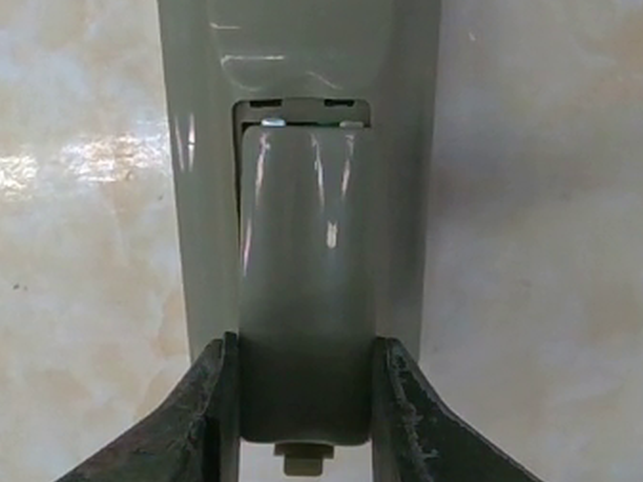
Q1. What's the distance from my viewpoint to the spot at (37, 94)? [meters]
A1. 0.163 m.

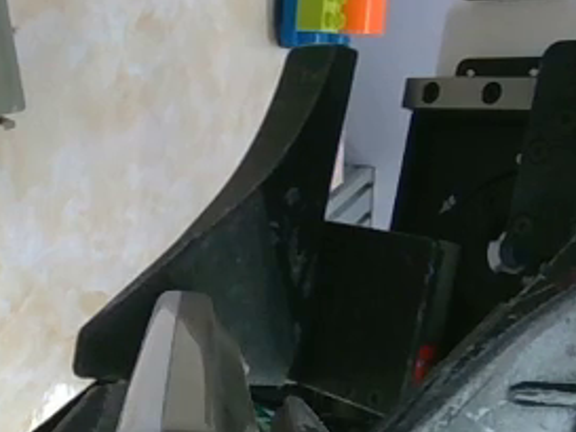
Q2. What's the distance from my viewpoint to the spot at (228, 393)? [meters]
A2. 0.128 m.

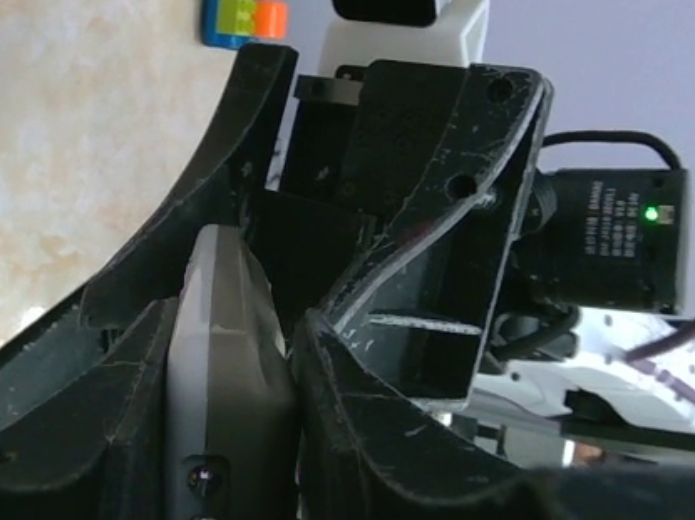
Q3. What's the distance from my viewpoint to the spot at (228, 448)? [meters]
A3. 0.104 m.

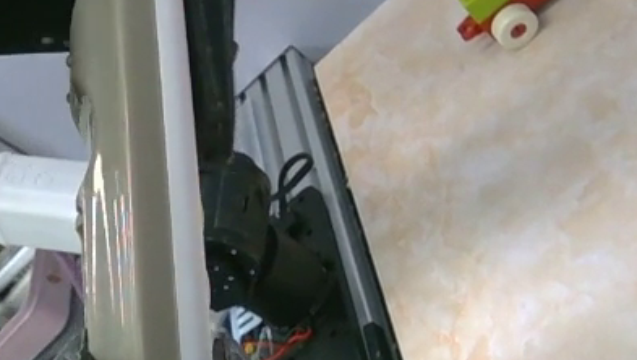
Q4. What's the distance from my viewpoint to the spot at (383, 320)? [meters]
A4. 0.487 m.

